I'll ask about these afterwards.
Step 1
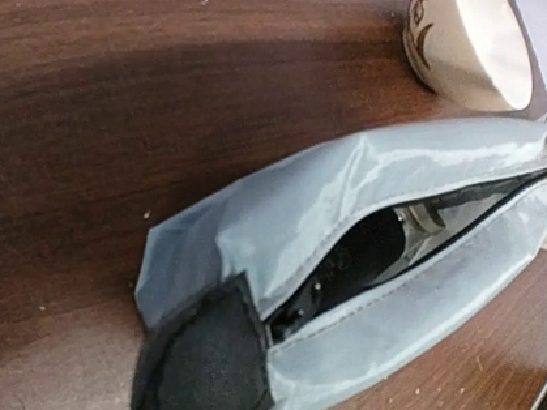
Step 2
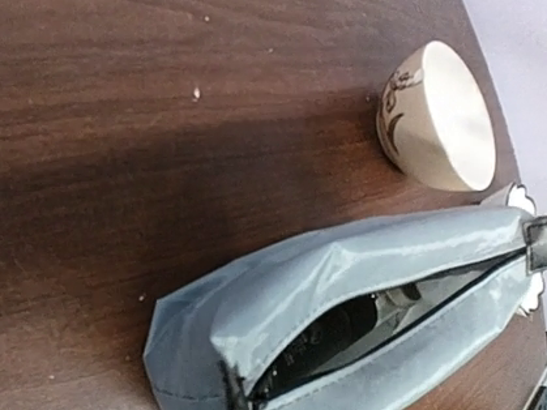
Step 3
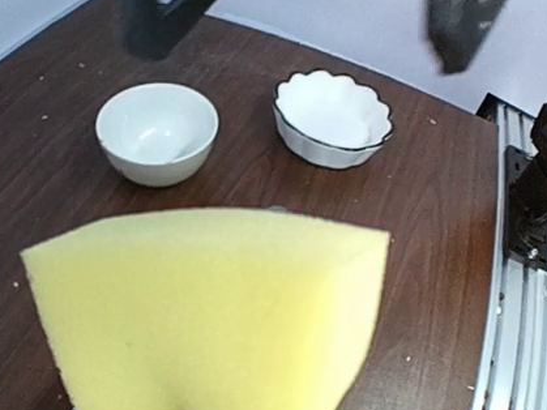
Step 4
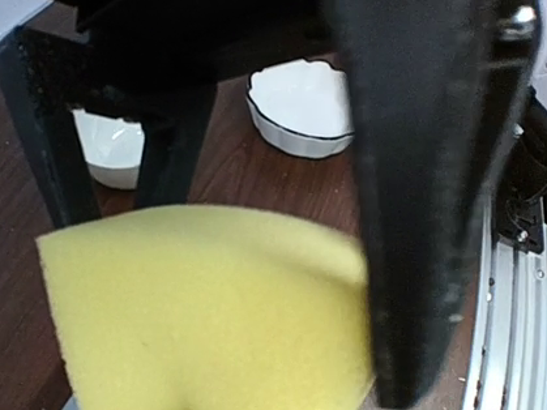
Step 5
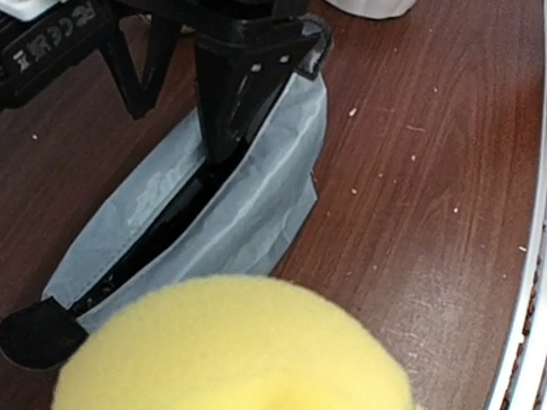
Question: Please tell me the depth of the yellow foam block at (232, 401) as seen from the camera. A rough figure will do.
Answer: 50 mm

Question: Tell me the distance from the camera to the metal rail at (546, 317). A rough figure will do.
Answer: 302 mm

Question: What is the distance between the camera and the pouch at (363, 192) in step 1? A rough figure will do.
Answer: 122 mm

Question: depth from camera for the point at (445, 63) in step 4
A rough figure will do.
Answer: 41 mm

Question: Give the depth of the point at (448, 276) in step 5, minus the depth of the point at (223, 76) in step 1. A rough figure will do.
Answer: 110 mm

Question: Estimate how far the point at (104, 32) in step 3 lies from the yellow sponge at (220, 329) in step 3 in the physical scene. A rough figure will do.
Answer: 649 mm

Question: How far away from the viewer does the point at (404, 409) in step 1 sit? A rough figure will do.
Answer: 254 mm

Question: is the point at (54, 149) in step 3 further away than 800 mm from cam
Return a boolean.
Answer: false

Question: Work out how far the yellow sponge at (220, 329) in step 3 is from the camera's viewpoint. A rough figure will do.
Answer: 67 mm

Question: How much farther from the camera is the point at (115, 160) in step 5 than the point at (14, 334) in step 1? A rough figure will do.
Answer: 195 mm

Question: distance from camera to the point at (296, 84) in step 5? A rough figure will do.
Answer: 244 mm

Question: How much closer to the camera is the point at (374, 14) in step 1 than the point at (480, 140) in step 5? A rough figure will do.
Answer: 89 mm

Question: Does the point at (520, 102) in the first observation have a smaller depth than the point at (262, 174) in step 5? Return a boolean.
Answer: false

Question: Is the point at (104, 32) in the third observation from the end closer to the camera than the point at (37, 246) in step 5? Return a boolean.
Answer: false

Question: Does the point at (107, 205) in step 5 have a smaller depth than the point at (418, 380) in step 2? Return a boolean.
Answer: false

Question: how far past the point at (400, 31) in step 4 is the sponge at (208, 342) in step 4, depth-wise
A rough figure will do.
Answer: 27 mm

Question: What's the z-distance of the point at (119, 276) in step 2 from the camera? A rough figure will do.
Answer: 187 mm

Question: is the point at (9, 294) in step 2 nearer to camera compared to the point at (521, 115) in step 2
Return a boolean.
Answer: true

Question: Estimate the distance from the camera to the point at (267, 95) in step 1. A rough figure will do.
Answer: 214 mm

